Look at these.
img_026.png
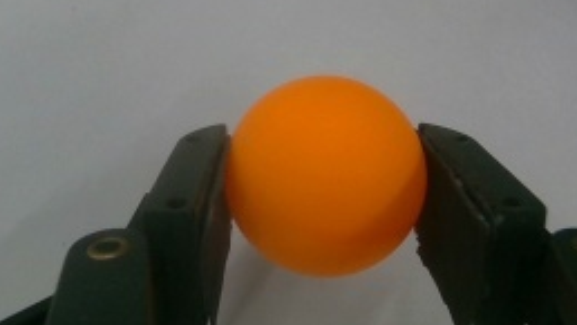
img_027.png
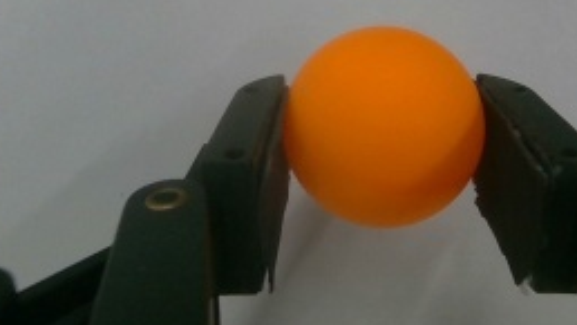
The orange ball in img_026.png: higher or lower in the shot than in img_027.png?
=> lower
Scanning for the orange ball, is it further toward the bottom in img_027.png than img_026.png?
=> no
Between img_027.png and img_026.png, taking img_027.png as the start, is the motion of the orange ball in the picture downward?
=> yes
